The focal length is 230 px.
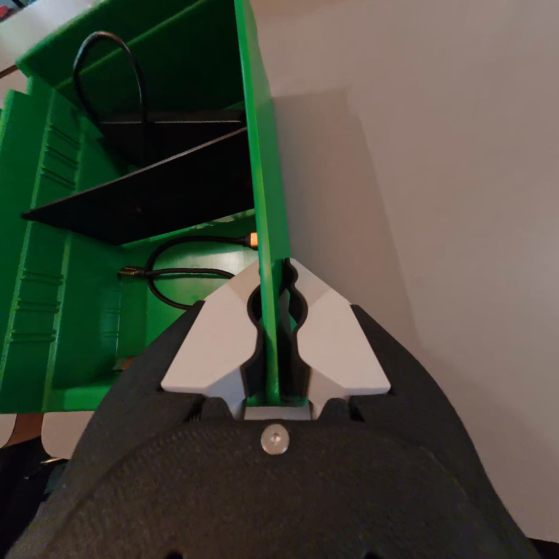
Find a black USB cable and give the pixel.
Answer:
(182, 271)

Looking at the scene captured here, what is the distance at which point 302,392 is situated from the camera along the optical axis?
0.08 m

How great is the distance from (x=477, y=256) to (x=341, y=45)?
0.790 ft

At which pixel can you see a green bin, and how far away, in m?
(257, 187), 0.107 m

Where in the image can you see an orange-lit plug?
[252, 239]

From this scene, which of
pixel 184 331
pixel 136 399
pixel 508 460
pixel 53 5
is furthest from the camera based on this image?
pixel 53 5

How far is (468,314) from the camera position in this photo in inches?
6.24

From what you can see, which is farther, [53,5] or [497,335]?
[53,5]

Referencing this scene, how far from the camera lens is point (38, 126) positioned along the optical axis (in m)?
0.20

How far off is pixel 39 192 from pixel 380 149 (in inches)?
11.28

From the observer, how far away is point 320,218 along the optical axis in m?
0.20

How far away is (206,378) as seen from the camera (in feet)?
0.22

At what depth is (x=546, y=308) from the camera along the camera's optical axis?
147 millimetres

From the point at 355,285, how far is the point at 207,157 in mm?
137

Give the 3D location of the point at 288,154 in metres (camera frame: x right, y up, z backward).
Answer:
(0.008, 0.121, -0.226)

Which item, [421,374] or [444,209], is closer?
[421,374]

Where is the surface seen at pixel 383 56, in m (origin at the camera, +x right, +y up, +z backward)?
(0.096, 0.208, -0.218)

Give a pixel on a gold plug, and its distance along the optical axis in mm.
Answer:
(130, 271), 234 mm

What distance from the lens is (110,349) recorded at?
8.70 inches

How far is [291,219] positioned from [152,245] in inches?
5.77

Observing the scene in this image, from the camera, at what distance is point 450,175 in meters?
0.18
